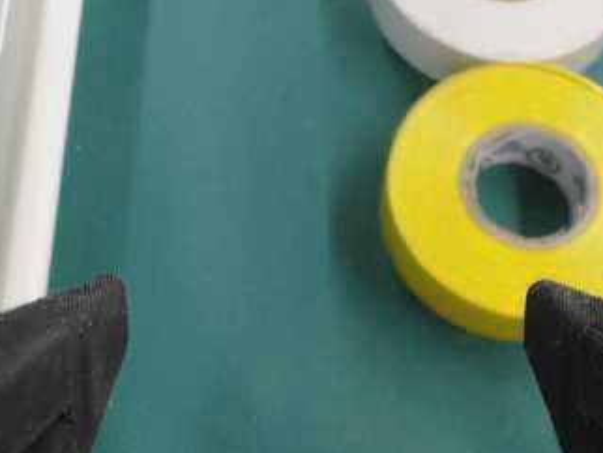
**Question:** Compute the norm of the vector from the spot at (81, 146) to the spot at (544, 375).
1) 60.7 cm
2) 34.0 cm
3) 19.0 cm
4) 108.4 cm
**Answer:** 3)

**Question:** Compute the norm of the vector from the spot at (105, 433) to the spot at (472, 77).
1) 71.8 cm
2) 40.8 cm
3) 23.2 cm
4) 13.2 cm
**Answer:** 4)

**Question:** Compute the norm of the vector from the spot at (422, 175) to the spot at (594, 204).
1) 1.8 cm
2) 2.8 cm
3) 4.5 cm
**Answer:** 3)

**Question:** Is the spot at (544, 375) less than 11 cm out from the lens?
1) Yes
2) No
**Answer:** 2)

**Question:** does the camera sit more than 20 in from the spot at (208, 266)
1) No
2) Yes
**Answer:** 1)

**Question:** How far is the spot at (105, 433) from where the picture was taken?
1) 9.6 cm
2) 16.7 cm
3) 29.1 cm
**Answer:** 3)

